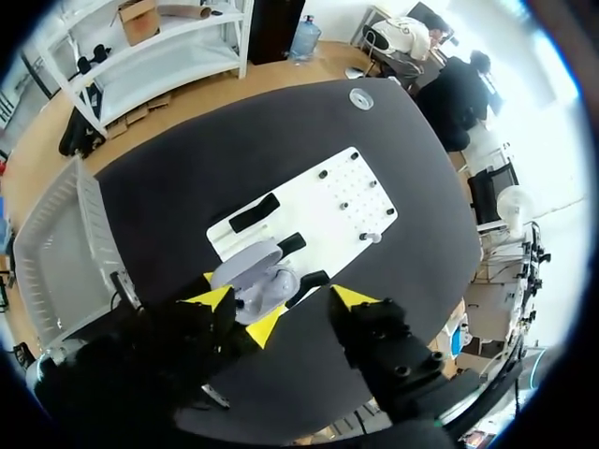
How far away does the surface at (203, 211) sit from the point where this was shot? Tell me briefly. The surface at (203, 211) is at a depth of 0.268 metres.
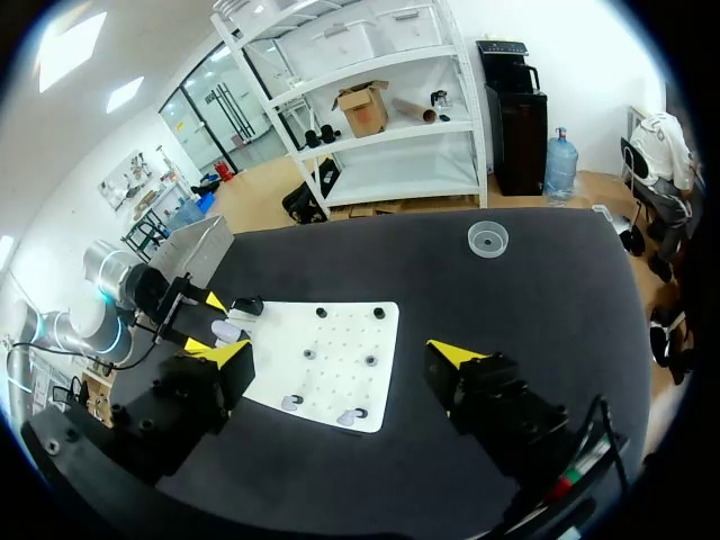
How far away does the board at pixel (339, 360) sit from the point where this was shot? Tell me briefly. The board at pixel (339, 360) is at a depth of 0.267 metres.
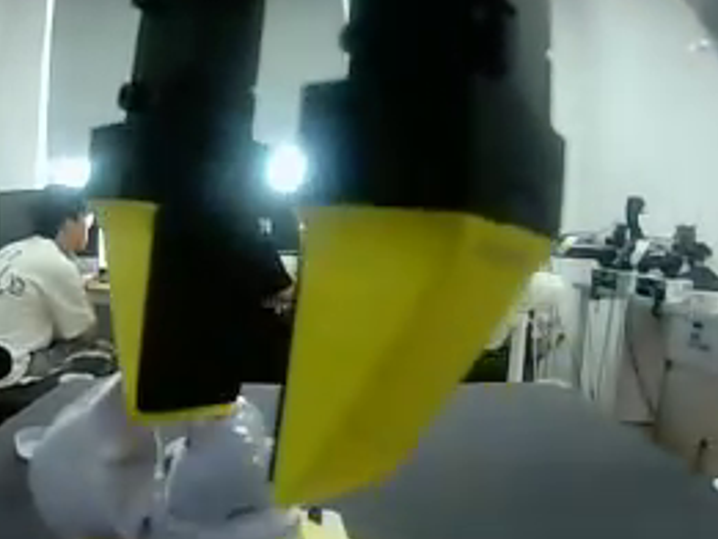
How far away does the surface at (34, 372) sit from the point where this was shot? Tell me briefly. The surface at (34, 372) is at a depth of 1.585 metres.
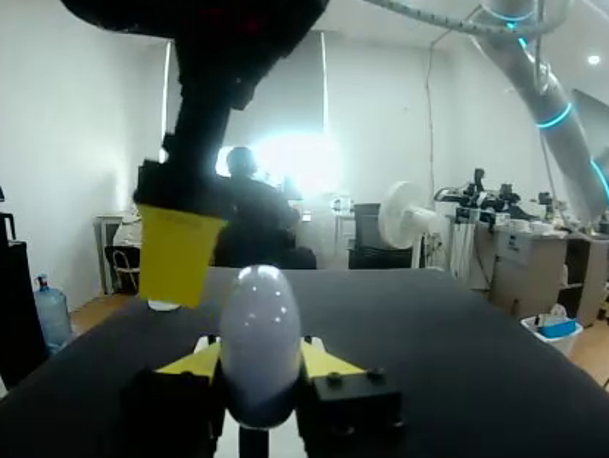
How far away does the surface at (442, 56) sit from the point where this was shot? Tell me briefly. The surface at (442, 56) is at a depth of 2.660 metres.
